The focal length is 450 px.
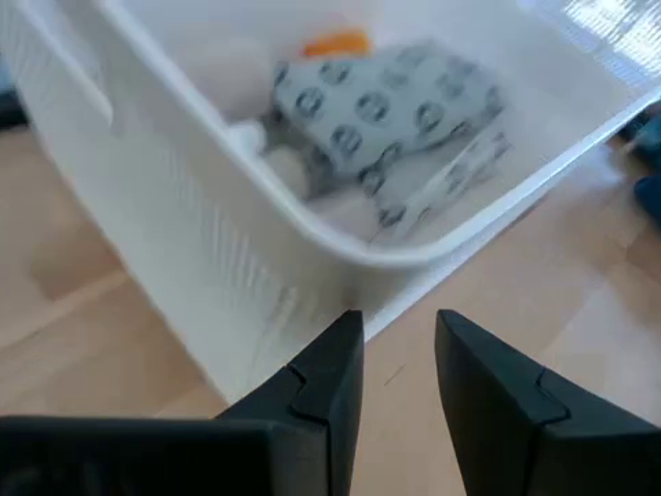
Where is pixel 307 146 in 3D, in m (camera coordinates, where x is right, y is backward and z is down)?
(-0.016, -0.329, -0.074)

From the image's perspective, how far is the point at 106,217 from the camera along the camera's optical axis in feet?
0.85

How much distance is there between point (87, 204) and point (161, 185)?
0.578 feet

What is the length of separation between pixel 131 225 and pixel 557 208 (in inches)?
16.51

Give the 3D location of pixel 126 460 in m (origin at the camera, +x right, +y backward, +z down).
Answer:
(-0.017, -0.036, 0.017)

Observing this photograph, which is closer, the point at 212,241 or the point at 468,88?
the point at 212,241

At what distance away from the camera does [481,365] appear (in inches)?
2.86

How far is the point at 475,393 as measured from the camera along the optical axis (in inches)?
2.96

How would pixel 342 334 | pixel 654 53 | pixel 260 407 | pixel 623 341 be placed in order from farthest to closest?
pixel 623 341
pixel 654 53
pixel 342 334
pixel 260 407

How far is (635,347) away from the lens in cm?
38.7

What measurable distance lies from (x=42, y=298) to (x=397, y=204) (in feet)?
0.81

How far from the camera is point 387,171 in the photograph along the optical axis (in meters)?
0.35

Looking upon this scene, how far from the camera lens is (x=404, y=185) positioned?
35.3 cm

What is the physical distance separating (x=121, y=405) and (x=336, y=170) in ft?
0.65

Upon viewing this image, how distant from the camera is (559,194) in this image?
1.576ft

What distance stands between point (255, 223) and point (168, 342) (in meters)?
0.20

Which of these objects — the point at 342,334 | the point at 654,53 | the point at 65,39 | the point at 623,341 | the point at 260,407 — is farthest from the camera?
the point at 623,341

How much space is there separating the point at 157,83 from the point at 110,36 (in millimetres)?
22

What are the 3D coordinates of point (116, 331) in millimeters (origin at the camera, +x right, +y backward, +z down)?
(-131, -275, 51)

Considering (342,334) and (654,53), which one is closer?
(342,334)

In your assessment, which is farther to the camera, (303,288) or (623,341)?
(623,341)

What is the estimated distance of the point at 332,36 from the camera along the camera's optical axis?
455mm

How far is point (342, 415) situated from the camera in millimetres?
71
